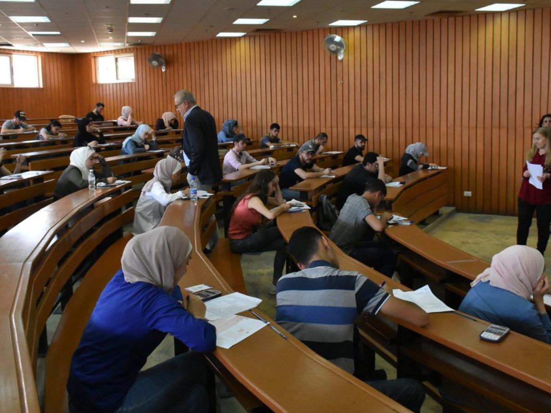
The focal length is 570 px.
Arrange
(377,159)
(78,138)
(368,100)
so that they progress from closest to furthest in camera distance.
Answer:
(377,159)
(78,138)
(368,100)

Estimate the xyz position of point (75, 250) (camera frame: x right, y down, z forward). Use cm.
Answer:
(-149, 33, 419)

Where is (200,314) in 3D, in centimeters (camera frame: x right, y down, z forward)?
(-32, 46, 244)

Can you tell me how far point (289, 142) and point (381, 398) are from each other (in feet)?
32.5

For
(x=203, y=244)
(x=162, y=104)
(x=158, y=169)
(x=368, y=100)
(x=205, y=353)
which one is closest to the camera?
(x=205, y=353)

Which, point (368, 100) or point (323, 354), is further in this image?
point (368, 100)

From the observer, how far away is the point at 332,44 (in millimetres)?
10946

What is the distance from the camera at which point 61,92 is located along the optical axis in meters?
16.0

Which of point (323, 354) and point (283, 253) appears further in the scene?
point (283, 253)

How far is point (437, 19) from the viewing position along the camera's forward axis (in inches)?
394

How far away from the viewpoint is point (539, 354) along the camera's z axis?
7.40ft

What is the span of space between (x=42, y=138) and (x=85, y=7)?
2.36m

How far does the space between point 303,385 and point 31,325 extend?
4.15 ft

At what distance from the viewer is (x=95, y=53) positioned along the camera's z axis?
15.5m

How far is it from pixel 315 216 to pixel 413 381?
394cm

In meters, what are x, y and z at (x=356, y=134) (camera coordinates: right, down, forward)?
(1.60, -1.43, 11.34)

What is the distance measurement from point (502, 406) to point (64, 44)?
1392 centimetres

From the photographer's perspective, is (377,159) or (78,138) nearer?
(377,159)

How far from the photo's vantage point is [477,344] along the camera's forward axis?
235 cm

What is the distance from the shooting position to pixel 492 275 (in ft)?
9.10

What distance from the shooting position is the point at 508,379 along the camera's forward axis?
93.8 inches

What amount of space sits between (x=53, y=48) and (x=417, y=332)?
14383mm

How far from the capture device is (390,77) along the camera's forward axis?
35.1 feet
